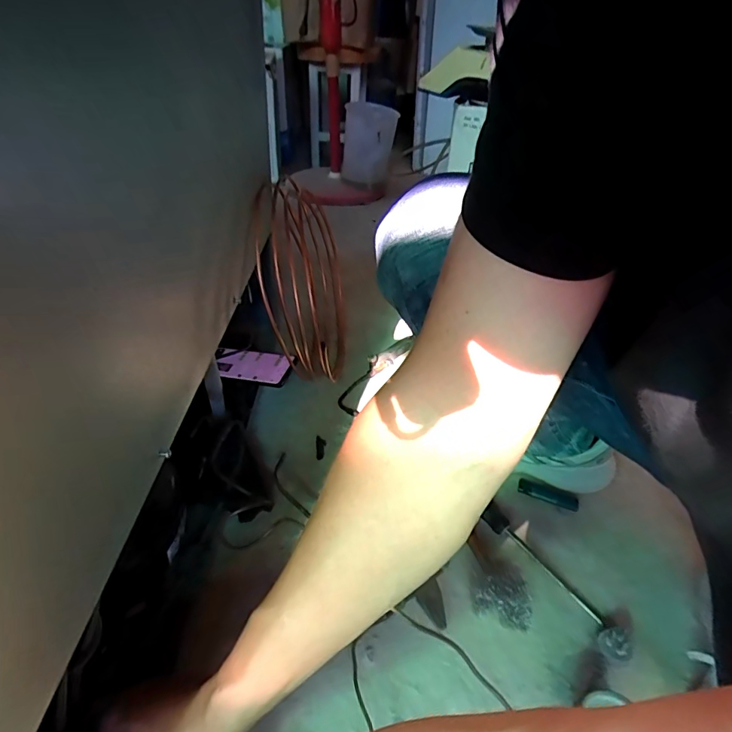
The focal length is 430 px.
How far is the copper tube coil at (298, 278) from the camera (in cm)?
80.2
